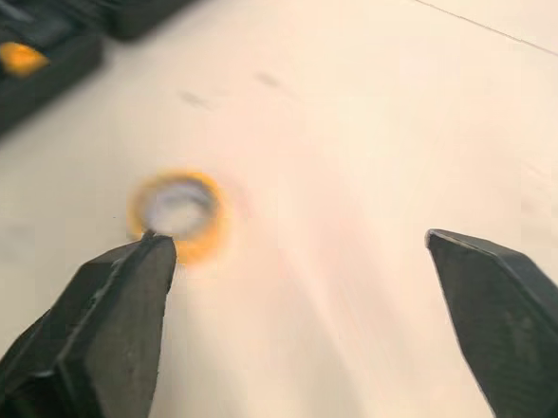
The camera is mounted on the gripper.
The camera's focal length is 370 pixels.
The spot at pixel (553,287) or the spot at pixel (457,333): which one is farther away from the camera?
The spot at pixel (457,333).

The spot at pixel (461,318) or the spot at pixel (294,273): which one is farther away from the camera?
The spot at pixel (294,273).

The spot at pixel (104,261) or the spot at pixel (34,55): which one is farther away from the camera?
The spot at pixel (34,55).

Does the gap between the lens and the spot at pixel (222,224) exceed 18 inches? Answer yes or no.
No.

